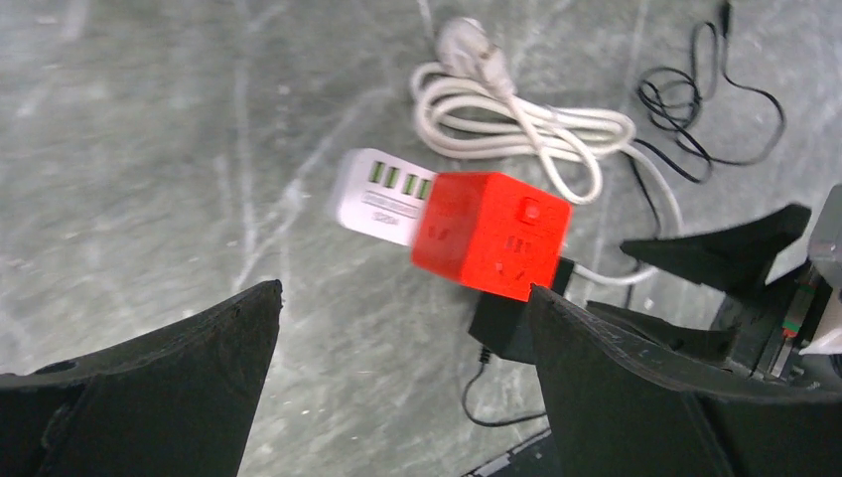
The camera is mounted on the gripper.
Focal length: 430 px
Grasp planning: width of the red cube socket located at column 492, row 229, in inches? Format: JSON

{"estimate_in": 3.0}

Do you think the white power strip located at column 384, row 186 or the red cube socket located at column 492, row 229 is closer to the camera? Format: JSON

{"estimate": "red cube socket"}

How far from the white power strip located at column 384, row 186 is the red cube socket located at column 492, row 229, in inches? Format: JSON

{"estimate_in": 2.9}

